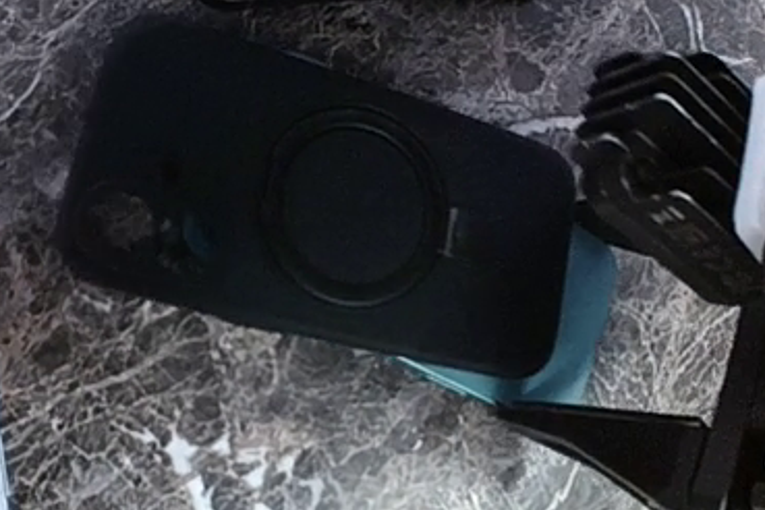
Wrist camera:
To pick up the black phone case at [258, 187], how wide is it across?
In reality, the black phone case at [258, 187] is 7.2 cm wide.
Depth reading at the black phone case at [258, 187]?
The estimated depth of the black phone case at [258, 187] from the camera is 18.3 cm.
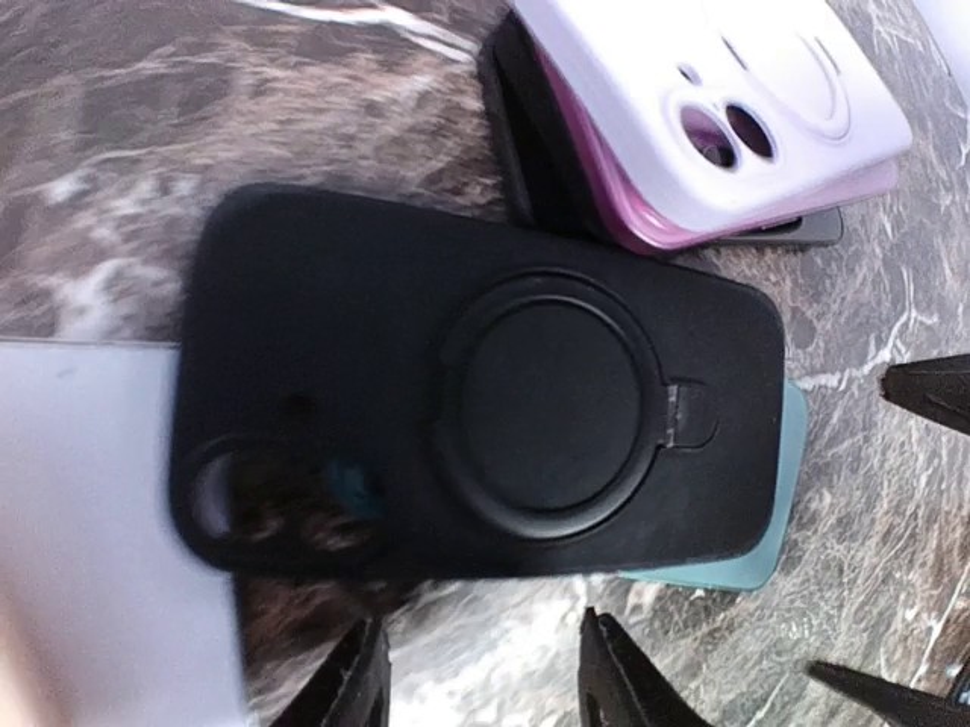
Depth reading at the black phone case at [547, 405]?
The estimated depth of the black phone case at [547, 405] from the camera is 10.7 cm.
